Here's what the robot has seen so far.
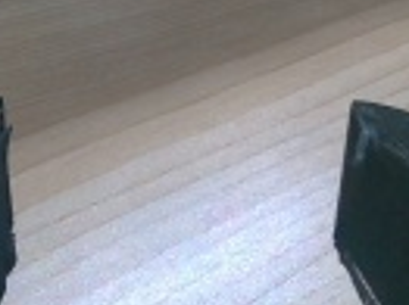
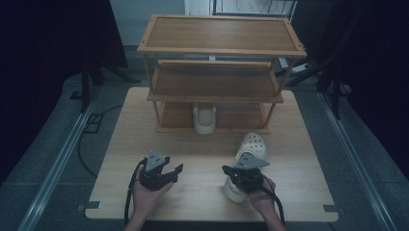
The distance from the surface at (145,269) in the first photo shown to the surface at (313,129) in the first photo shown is 77 millimetres.
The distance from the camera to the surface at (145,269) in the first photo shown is 174 millimetres.
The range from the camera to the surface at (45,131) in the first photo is 195 millimetres.
